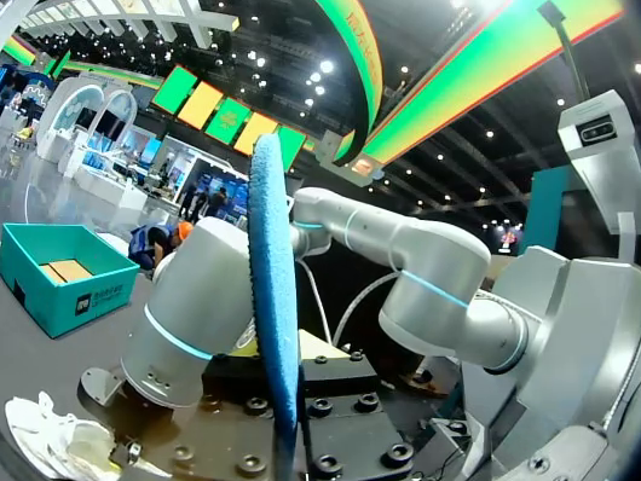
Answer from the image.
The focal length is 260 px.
* **the point at <217, 25> z-depth:** 13 ft.
* **depth to the point at <406, 340>:** 1 ft.
* **the point at <458, 129> behind the point at <266, 30> (depth):** 4 ft.
* **dist the point at <458, 129> to the point at <328, 133>:** 13 ft.
